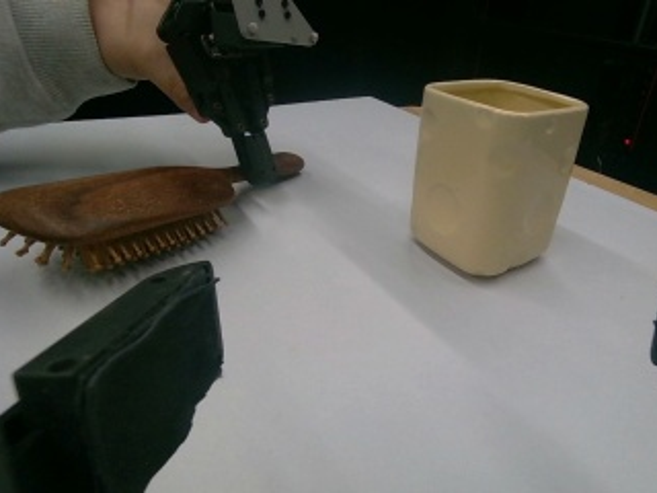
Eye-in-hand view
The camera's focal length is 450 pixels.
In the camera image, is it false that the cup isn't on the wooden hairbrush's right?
Yes.
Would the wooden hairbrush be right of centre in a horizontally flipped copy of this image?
Yes.
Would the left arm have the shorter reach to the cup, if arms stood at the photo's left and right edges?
No.
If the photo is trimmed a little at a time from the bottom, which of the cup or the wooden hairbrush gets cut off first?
The wooden hairbrush.
